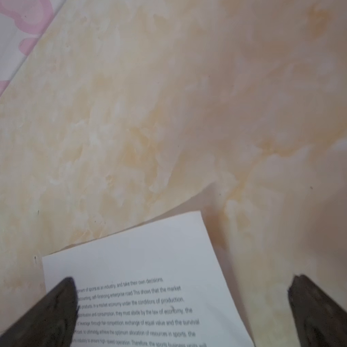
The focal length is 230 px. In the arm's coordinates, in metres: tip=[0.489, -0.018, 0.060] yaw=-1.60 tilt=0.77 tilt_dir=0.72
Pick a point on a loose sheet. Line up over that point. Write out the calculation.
Loose sheet: pixel (148, 258)
Where the gripper would land: (224, 256)
Error right in the picture ≈ -0.058 m
Error up in the picture ≈ -0.012 m
Picture right, in the arm's axes = (cos(yaw), sin(yaw)) = (cos(-1.60), sin(-1.60)) = (-0.029, -1.000)
Picture up, in the arm's axes = (-sin(yaw), cos(yaw)) = (1.000, -0.029)
Move = error right × picture right + error up × picture up = -0.058 × (-0.029, -1.000) + (-0.012) × (1.000, -0.029) = (-0.010, 0.058) m
Goal = tip + move = (0.489, -0.018) + (-0.010, 0.058) = (0.479, 0.040) m
Length of the move = √((-0.010)² + 0.058²) = 0.059 m
Lined up before the move (within 0.02 m)? 0.059 ≥ 0.02, so no
